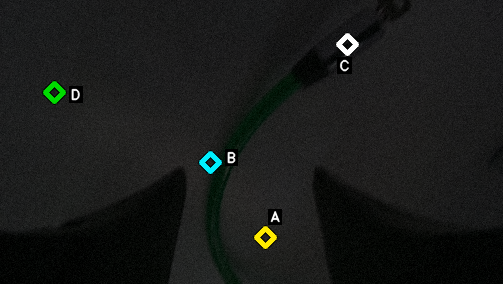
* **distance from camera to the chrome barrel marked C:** 0.153 m.
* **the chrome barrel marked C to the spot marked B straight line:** 0.128 m.
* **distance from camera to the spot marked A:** 0.256 m.
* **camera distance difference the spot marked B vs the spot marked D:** 0.049 m.
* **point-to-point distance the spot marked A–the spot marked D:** 0.210 m.
